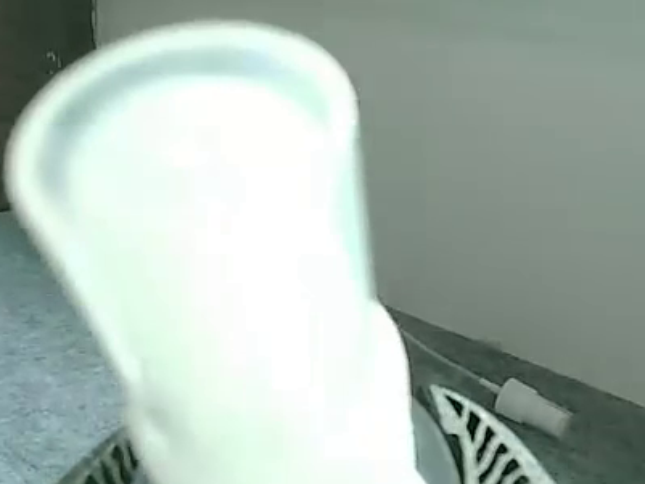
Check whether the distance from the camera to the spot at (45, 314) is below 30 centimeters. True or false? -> false
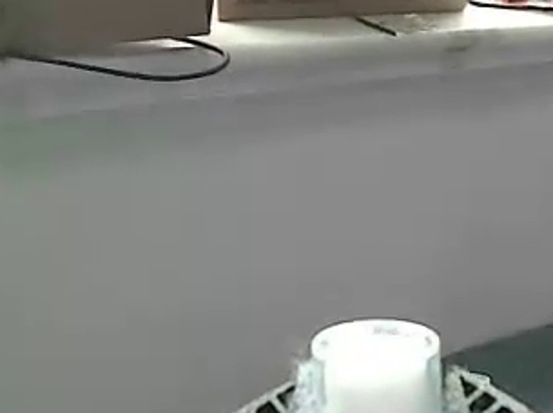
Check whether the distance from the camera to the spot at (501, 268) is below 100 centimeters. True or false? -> true
